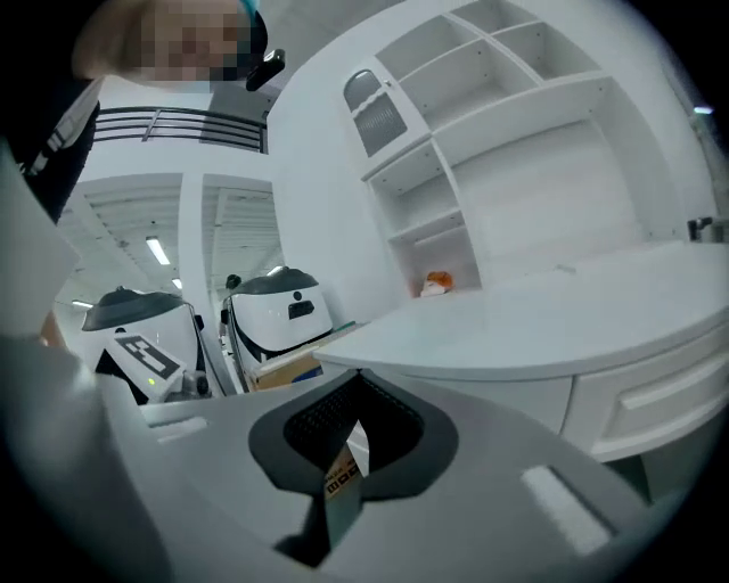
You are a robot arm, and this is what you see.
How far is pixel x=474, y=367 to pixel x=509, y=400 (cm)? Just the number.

5.5

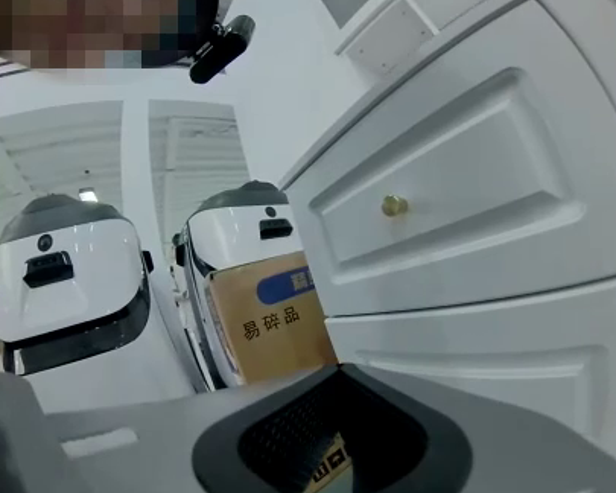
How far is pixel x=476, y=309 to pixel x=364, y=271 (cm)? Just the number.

13.6

